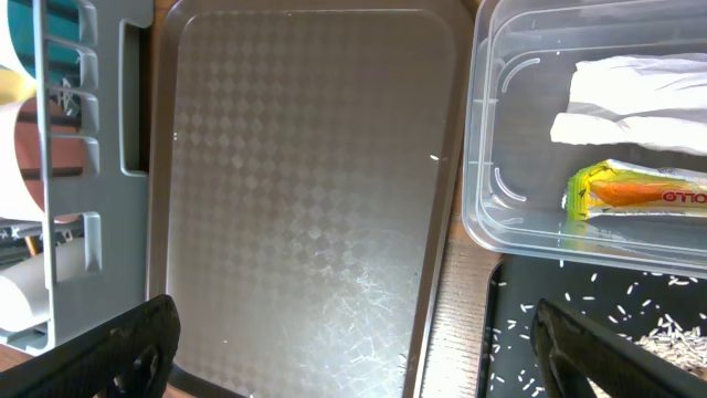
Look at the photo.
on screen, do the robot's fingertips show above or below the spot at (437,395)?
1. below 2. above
2
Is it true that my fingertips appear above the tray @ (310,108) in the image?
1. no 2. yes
1
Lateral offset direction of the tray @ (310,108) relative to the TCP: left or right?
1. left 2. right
1
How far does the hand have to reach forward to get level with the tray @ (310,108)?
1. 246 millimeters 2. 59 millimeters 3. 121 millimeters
1
